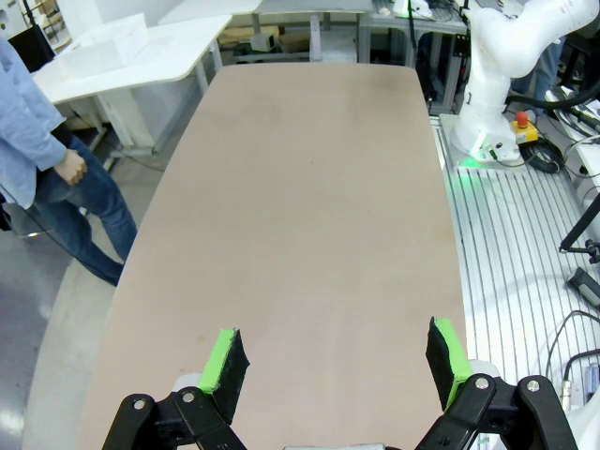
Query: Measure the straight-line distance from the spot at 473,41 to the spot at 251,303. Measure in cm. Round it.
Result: They're about 80 centimeters apart.
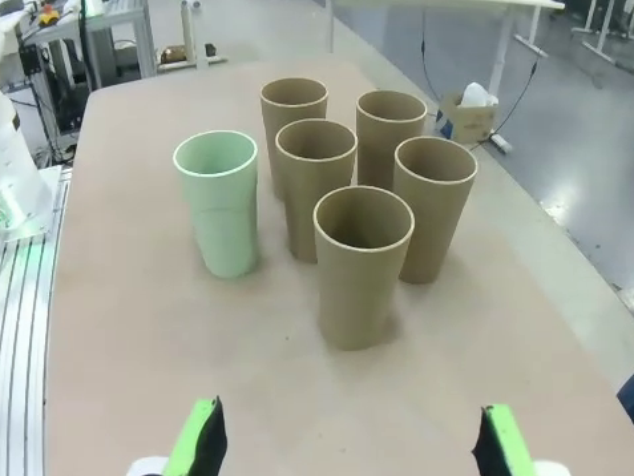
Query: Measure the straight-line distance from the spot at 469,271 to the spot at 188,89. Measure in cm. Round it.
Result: They're about 70 centimeters apart.
